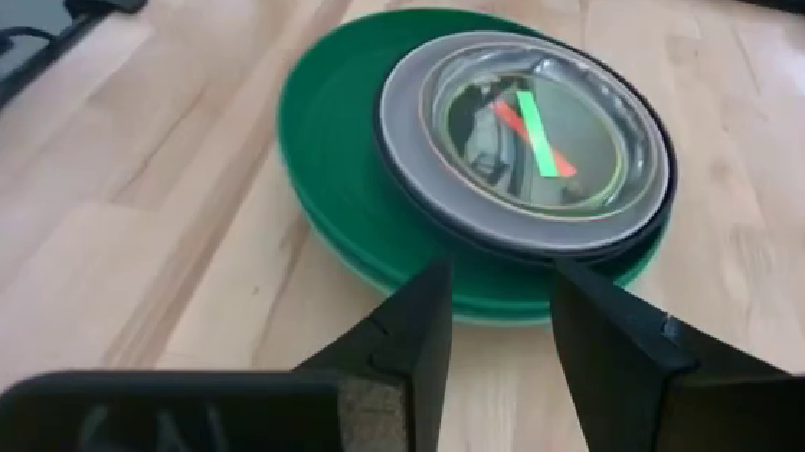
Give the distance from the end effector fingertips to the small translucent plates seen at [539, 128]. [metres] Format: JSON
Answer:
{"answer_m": 0.219}
